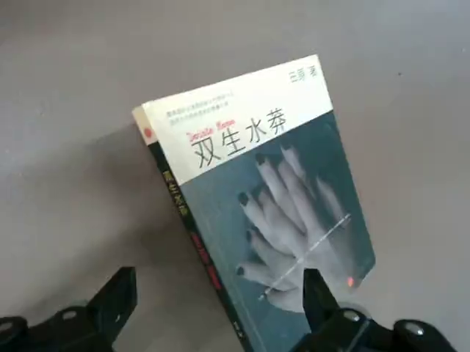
Question: Compute the left/right, up/down and forward/back components of the move to the book @ x=268, y=213, in the hand frame.
Answer: right 3.0 centimeters, up 2.1 centimeters, forward 5.3 centimeters

